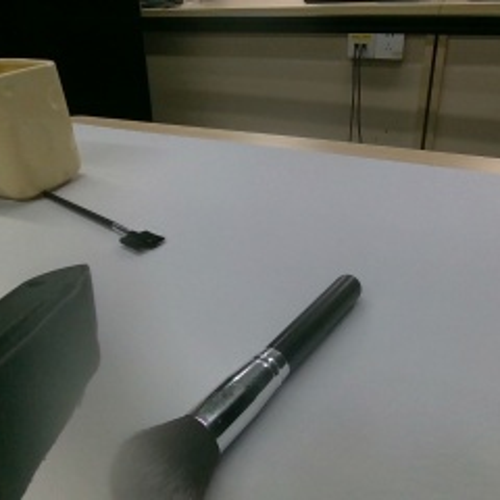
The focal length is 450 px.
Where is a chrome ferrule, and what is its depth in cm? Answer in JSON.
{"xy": [228, 411], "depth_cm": 18.6}
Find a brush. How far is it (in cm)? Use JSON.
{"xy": [169, 455], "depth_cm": 16.0}
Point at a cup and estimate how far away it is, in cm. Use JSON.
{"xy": [1, 101], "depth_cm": 36.0}
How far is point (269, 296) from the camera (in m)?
0.275
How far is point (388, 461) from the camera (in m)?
0.180
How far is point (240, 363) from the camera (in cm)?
22.8
